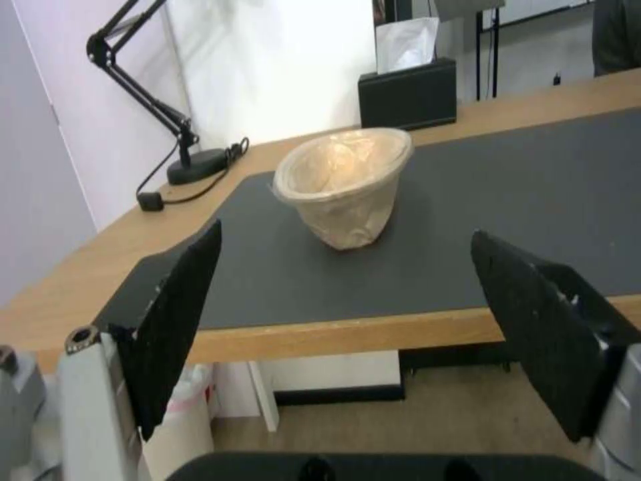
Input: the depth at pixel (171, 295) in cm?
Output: 9.2 cm.
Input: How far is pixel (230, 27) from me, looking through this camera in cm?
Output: 82.5 cm.
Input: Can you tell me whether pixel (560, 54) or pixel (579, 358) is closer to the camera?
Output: Pixel (579, 358).
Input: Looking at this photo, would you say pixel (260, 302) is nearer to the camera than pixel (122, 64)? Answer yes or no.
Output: Yes.
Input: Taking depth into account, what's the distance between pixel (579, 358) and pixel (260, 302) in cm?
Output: 27.4 cm.
